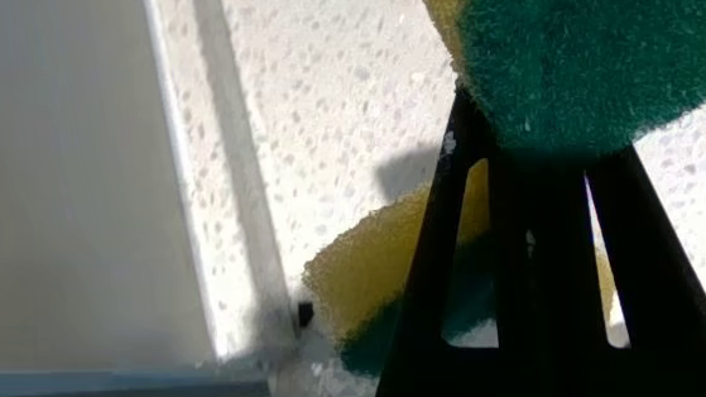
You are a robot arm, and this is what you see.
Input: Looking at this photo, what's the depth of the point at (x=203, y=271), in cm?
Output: 25.3 cm
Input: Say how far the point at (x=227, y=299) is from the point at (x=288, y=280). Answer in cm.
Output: 4.2 cm
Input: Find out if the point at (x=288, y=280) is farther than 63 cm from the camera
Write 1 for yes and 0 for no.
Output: 0
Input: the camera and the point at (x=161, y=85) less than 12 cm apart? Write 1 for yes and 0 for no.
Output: 0
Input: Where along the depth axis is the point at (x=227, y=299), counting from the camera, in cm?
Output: 25.2 cm
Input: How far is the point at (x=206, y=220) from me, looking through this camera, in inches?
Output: 10.1 in
